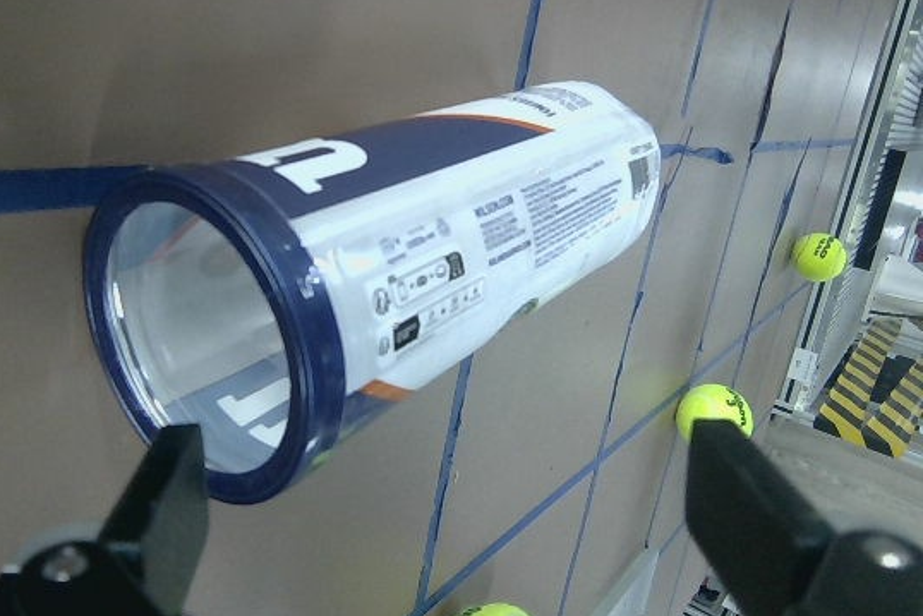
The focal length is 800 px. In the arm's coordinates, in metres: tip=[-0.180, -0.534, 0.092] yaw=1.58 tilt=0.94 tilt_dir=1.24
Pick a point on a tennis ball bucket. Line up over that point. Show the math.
Tennis ball bucket: at (277, 292)
Spot straight below the gripper: (362, 387)
Error right in the image: about -0.013 m
Error up in the image: about 0.026 m
Image right, in the arm's axes = (cos(yaw), sin(yaw)) = (cos(1.58), sin(1.58)) = (-0.009, 1.000)
Image up, in the arm's axes = (-sin(yaw), cos(yaw)) = (-1.000, -0.009)
Move = error right * image right + error up * image up = -0.013 * (-0.009, 1.000) + 0.026 * (-1.000, -0.009) = (-0.026, -0.013) m
New position = tip + move = (-0.180, -0.534) + (-0.026, -0.013) = (-0.206, -0.547) m
Length of the move = sqrt((-0.026)^2 + (-0.013)^2) = 0.029 m
Lined up before the move (within 0.02 m)? 0.029 >= 0.02, so no
